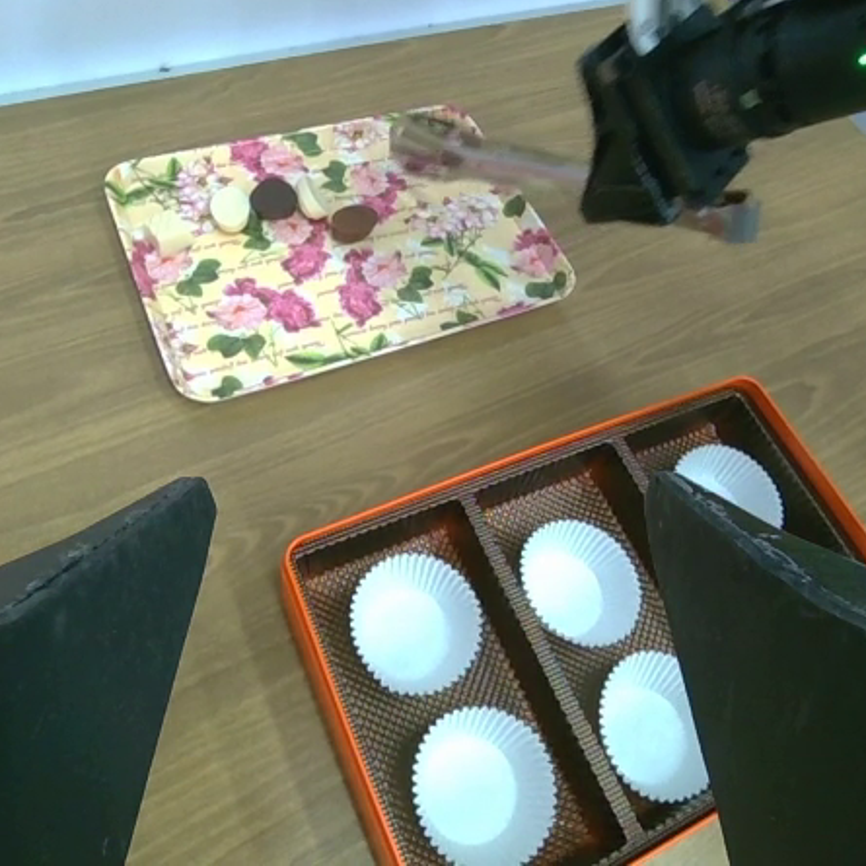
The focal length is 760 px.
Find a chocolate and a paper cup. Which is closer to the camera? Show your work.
Chocolate: at (275, 199), depth: about 54.0 cm
Paper cup: at (481, 783), depth: about 36.8 cm
Comparison: 36.8 < 54.0
Answer: paper cup
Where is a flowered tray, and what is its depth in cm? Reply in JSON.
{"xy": [265, 306], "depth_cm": 51.2}
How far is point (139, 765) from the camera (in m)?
0.12
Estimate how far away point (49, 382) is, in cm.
45.7
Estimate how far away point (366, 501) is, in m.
0.46
